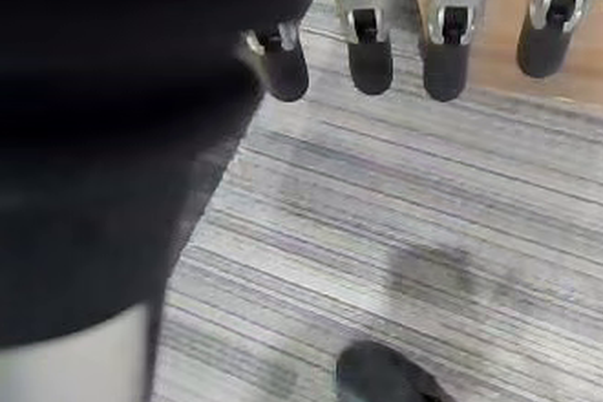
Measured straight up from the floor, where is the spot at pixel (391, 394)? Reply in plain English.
It's 27 millimetres up.

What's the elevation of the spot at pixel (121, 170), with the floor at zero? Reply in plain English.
Its height is 535 millimetres.

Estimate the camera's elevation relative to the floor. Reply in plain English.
The camera is at 588 millimetres.

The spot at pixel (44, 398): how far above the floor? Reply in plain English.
It's 523 millimetres up.

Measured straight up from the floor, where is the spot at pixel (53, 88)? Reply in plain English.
It's 544 millimetres up.

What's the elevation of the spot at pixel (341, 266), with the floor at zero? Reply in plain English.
Its height is 0 millimetres.

